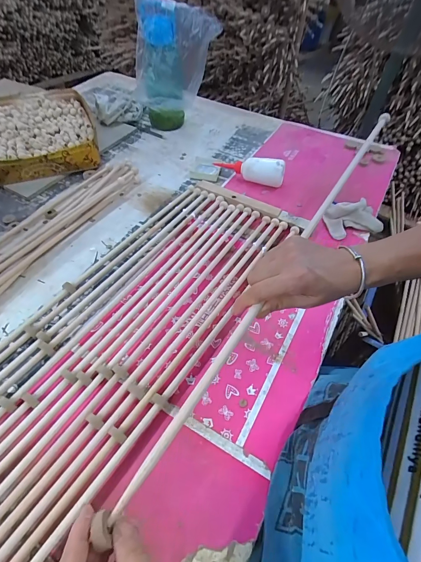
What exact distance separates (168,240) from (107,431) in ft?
1.197

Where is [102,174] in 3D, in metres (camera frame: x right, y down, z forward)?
(-0.269, -0.267, 0.754)

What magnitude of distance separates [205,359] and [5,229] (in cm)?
49.9

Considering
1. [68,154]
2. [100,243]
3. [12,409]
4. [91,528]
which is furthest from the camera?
[68,154]

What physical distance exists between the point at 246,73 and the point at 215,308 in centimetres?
124.7

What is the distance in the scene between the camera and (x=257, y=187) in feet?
2.413

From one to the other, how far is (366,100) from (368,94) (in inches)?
0.87

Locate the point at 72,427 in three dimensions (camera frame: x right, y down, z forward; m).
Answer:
(-0.176, 0.187, 0.386)

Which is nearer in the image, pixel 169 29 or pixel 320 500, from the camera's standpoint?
pixel 320 500

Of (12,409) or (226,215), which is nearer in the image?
(12,409)

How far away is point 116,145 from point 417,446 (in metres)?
0.900

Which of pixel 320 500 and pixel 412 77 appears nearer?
pixel 320 500

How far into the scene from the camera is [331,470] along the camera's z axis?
22.0 centimetres

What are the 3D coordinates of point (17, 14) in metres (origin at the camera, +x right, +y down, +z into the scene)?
(-1.232, -1.694, 1.922)

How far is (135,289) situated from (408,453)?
44.4cm

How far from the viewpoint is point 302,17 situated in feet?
4.316

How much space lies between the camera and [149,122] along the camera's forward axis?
90.6 cm

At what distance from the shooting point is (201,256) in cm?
58.6

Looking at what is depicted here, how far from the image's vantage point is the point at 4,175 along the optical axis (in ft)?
2.229

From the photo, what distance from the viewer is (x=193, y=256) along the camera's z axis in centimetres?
58.5

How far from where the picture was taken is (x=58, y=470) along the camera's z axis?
362 mm

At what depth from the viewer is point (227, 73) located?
1.352m

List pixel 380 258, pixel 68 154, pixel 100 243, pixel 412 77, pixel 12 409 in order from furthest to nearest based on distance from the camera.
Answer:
pixel 412 77
pixel 68 154
pixel 100 243
pixel 12 409
pixel 380 258
